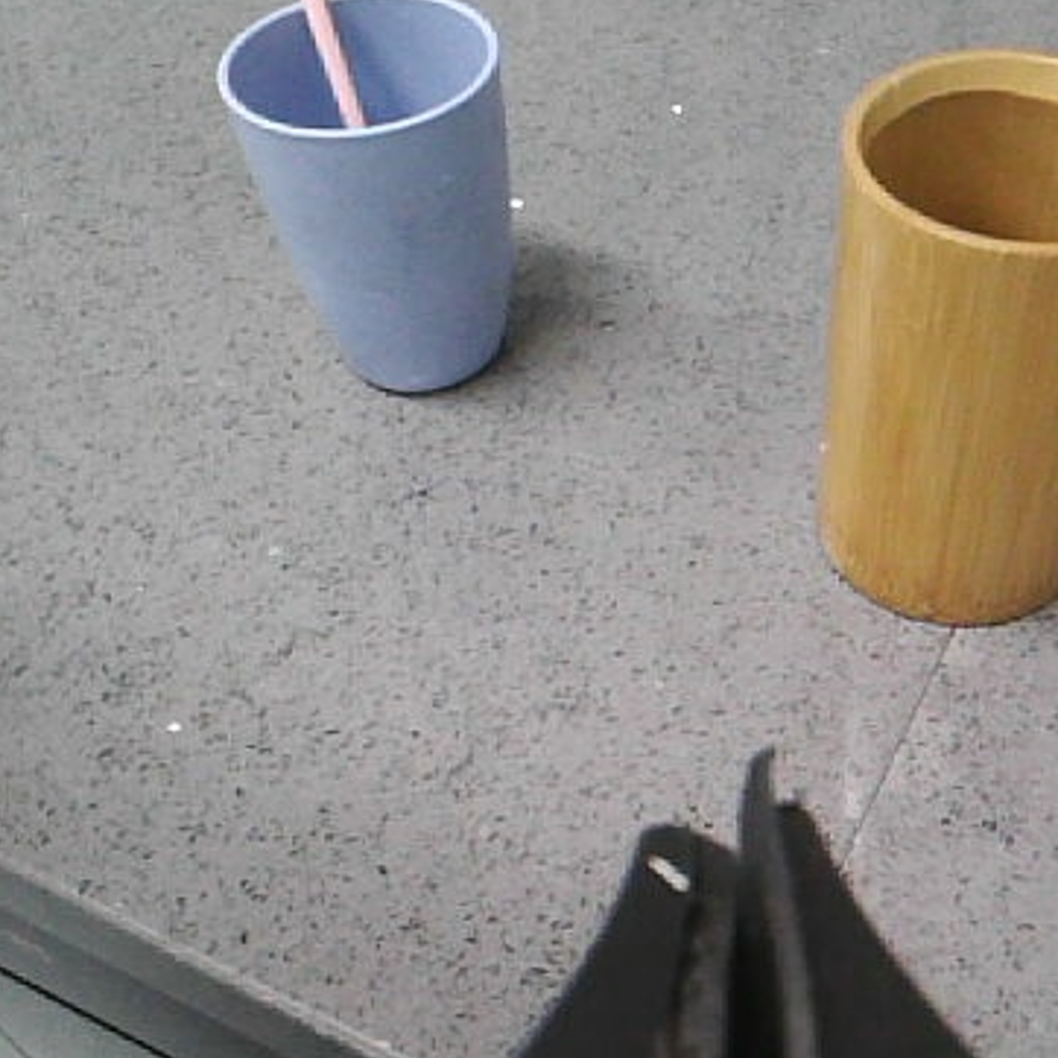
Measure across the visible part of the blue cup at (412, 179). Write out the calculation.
Actual size ~ 7.0 cm
Edges: (280, 230), (503, 144)
Apparent size = sqrt((503 - 280)**2 + (230 - 144)**2) = 239 px
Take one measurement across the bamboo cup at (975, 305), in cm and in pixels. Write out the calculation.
Actual size ~ 14.7 cm
Edges: (885, 602), (1052, 57)
Apparent size = sqrt((1052 - 885)**2 + (602 - 57)**2) = 570 px
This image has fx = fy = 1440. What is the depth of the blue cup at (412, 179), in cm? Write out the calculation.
Depth = focal length * actual size / apparent size = 1440 * 7.0 / 239 = 42.2 cm
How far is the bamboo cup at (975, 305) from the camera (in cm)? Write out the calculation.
Depth = focal length * actual size / apparent size = 1440 * 14.7 / 570 = 37.1 cm
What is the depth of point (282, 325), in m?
0.497
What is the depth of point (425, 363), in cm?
45.7
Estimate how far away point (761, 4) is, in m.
0.639
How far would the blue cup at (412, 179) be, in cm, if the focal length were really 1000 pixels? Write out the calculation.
Depth = focal length * actual size / apparent size = 1000 * 7.0 / 239 = 29.3 cm
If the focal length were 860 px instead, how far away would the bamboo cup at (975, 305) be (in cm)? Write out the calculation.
Depth = focal length * actual size / apparent size = 860 * 14.7 / 570 = 22.2 cm
